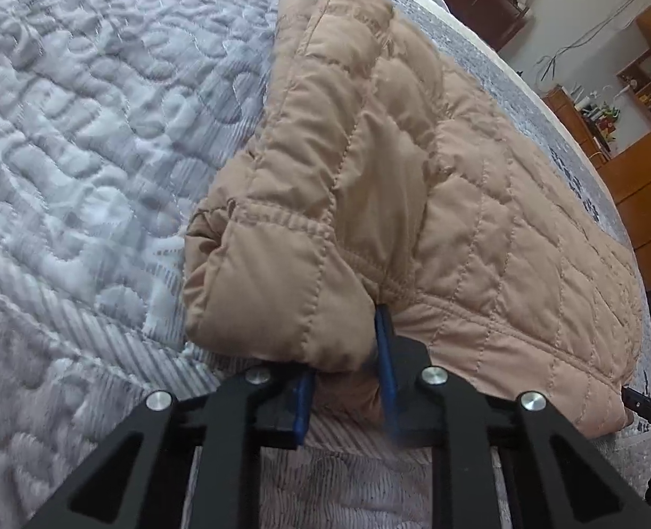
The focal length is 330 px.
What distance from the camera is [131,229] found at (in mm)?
101

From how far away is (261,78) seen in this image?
0.15 m

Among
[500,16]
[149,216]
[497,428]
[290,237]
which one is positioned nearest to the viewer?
[497,428]

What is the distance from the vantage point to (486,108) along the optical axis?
169 mm

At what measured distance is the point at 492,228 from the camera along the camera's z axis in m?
0.13

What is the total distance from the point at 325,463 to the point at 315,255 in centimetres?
7.8

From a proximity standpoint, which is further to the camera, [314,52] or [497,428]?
[314,52]

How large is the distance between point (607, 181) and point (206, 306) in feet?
8.15

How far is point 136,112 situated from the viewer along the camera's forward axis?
0.11 meters

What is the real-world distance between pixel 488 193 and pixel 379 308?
7.8 centimetres

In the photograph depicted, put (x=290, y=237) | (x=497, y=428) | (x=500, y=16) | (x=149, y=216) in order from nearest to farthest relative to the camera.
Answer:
(x=497, y=428), (x=290, y=237), (x=149, y=216), (x=500, y=16)

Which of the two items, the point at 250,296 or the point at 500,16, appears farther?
the point at 500,16

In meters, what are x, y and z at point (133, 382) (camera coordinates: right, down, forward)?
(-0.060, 0.038, 0.084)

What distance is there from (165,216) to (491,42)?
298.4cm

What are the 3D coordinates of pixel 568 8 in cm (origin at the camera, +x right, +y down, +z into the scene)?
(203.7, -212.5, 151.5)

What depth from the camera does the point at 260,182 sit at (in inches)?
3.39

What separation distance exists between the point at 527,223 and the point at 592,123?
3.25 m

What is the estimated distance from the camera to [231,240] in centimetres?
8.2

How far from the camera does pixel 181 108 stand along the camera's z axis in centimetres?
12.4

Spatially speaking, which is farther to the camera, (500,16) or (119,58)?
(500,16)

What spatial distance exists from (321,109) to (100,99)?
0.10 meters

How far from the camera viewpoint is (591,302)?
0.538ft

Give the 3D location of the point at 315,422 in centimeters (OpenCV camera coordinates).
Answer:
(-0.4, 5.6, 10.6)
